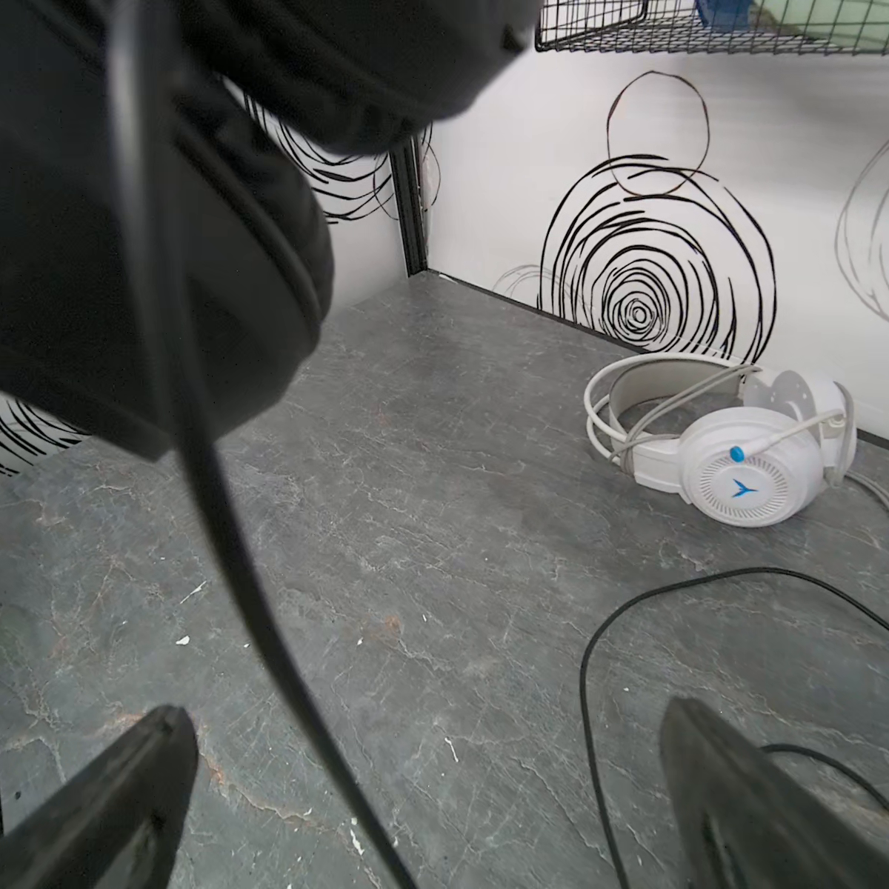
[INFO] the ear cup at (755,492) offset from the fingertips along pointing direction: 0.254 metres
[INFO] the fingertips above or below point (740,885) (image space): above
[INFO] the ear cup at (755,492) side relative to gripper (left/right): right
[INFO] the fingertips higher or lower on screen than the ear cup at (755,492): lower
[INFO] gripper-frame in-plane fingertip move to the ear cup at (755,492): 0.253 metres to the right, then 0.113 metres down
